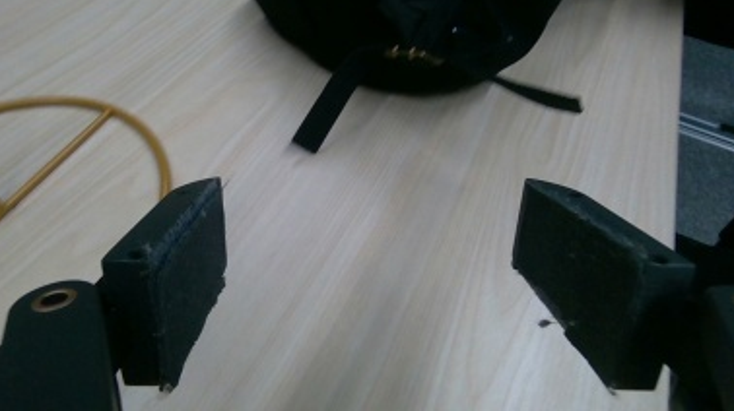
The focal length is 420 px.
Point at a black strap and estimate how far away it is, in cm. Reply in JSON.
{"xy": [329, 105], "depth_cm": 23.5}
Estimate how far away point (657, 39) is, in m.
0.310
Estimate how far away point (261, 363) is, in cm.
16.4
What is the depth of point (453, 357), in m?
0.169
